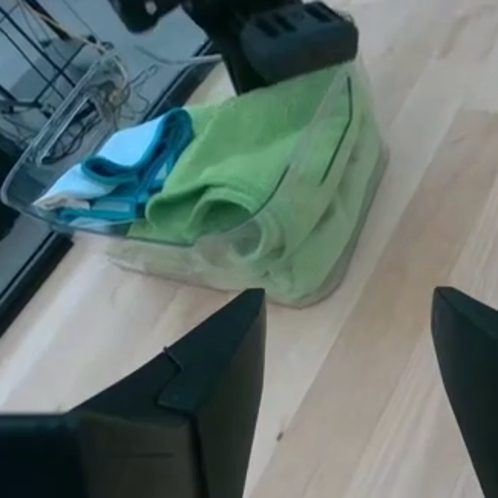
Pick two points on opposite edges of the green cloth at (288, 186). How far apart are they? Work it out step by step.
Actual span ≈ 11.9 cm
Opposite edges: (192, 141), (360, 220)
Span in pixels = √((360 - 192)² + (220 - 141)²) = 186 px
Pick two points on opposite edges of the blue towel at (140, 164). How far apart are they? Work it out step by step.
Actual span ≈ 11.1 cm
Opposite edges: (68, 222), (190, 125)
Span in pixels = √((190 - 68)² + (222 - 125)²) = 156 px
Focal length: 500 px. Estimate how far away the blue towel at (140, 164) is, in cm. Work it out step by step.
Depth = focal length · actual span / span in pixels = 500 · 11.1 / 156 = 35.6 cm
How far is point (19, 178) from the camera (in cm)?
38.5
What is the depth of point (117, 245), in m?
0.366
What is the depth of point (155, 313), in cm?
38.2
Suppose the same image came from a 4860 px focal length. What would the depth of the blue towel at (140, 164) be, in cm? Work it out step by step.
Depth = focal length · actual span / span in pixels = 4860 · 11.1 / 156 = 345.8 cm
